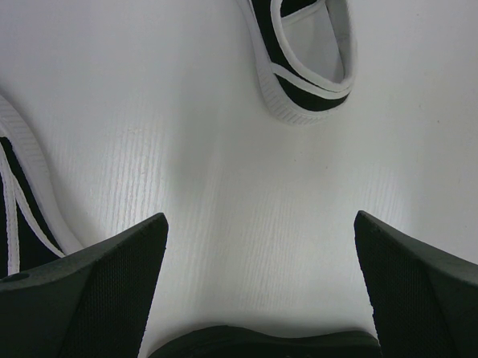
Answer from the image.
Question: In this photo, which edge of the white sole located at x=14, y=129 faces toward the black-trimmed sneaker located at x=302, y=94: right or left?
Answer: right

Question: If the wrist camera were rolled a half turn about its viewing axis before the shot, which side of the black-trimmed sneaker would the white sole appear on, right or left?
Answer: right

